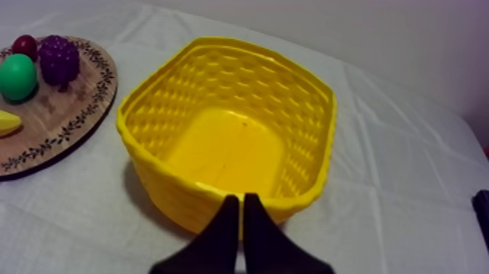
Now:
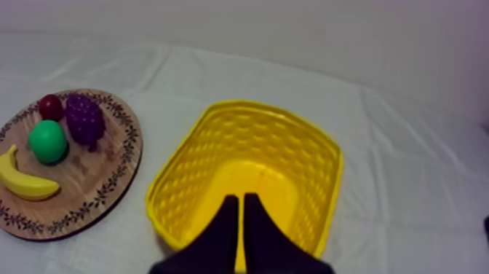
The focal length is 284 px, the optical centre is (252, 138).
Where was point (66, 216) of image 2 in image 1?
[24, 152]
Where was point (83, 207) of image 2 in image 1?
[44, 143]
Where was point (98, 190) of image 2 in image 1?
[64, 127]
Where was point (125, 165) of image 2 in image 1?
[96, 103]
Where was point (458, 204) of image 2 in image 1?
[444, 180]
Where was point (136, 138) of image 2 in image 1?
[111, 79]
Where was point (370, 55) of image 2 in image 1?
[355, 32]
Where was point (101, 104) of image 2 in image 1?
[78, 50]
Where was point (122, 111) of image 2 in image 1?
[99, 56]
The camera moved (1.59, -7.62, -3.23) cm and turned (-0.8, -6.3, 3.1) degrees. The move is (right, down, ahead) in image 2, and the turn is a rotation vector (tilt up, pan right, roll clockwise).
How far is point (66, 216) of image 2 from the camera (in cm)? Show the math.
Same point in image 1: (24, 152)
Lens distortion: too large to triangulate
Estimated depth ≈ 30.5 cm
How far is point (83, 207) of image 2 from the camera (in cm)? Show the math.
Same point in image 1: (44, 143)
Lens distortion: too large to triangulate
Estimated depth ≈ 31.9 cm
